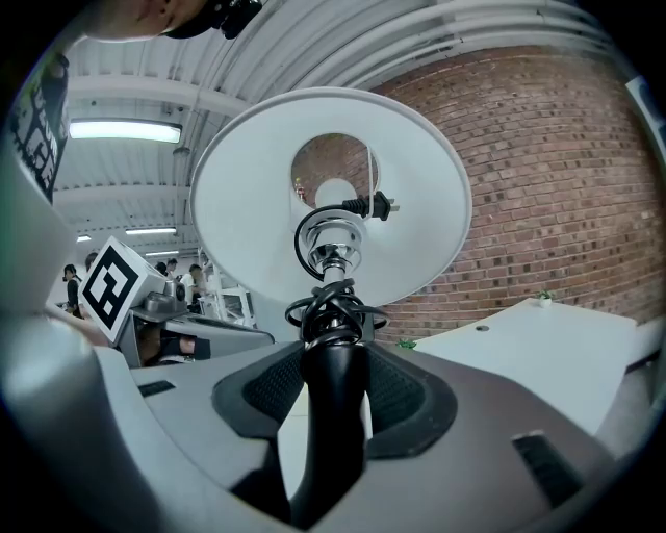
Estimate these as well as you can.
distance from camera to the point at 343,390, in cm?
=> It's 8.1cm away.
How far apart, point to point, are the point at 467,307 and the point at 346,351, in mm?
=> Around 1047mm.
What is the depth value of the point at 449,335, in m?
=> Maybe 0.517m.
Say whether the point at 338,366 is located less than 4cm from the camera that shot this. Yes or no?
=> No.
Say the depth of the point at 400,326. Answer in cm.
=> Around 102.9cm.
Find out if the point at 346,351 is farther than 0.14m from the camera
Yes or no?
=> No.
